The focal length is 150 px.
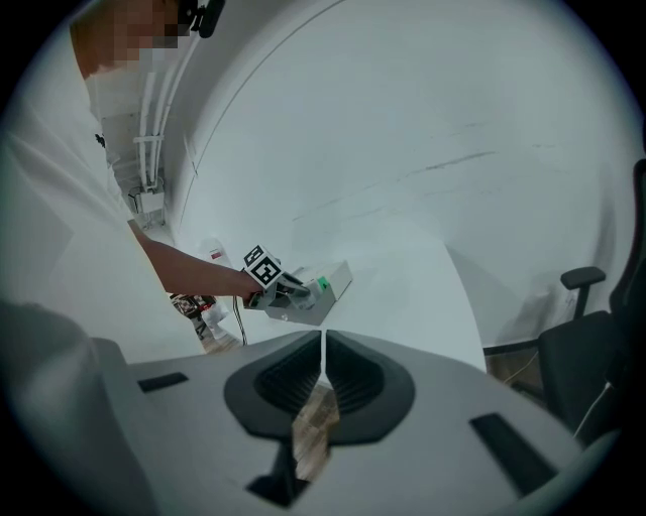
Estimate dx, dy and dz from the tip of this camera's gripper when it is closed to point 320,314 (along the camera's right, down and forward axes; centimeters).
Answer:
(-0.2, 8.8, 24.4)

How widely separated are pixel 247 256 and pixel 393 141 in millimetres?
629

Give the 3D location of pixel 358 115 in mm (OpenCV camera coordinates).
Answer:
(138, -563, 474)

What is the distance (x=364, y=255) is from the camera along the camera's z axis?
28.37 inches

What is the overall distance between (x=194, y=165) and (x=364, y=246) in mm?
1856

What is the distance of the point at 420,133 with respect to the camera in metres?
0.40

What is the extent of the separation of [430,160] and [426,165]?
24 mm

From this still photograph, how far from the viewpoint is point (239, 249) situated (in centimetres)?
125.7

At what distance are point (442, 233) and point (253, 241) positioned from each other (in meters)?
1.16

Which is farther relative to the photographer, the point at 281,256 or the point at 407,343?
the point at 281,256

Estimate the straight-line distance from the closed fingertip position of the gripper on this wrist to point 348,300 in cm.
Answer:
32.2

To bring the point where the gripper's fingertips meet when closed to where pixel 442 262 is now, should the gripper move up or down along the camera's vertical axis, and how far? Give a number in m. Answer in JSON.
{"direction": "up", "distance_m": 0.033}

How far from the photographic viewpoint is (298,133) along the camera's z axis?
0.62m

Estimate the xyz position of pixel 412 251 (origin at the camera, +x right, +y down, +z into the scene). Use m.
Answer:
(0.350, -0.019, 0.559)

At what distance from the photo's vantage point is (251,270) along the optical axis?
1.022 feet

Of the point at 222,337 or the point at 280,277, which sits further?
the point at 222,337

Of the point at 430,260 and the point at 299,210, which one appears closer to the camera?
the point at 430,260

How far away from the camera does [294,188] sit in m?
0.76

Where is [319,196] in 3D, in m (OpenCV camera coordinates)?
(-0.023, -0.291, 0.707)

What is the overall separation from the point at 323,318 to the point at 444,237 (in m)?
0.55

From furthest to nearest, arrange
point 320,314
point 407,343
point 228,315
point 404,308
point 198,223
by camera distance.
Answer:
point 198,223 → point 228,315 → point 320,314 → point 404,308 → point 407,343

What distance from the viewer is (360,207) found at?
638 mm

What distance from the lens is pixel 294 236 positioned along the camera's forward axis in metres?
0.88

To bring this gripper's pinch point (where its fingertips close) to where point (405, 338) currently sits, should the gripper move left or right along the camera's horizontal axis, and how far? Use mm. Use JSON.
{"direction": "right", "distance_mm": 154}

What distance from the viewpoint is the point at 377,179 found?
55.8cm

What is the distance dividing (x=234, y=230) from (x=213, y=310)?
3.995 feet

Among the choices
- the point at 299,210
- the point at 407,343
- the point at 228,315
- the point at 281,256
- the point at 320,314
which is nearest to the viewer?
the point at 407,343
